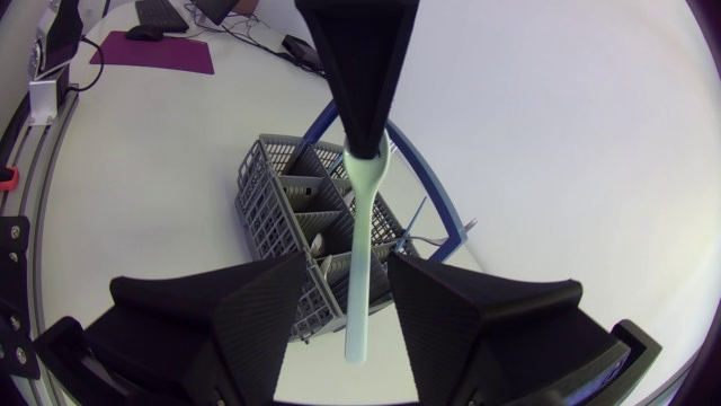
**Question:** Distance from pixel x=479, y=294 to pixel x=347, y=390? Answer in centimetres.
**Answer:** 27.8 cm

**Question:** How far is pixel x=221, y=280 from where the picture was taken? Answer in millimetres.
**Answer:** 70 mm, roughly.

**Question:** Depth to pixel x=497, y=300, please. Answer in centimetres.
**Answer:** 5.1 cm or so.

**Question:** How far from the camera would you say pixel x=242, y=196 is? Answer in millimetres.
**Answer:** Somewhere near 299 mm.

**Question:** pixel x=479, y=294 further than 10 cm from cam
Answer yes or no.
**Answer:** No

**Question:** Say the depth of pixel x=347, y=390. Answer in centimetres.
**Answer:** About 23.6 cm from the camera.

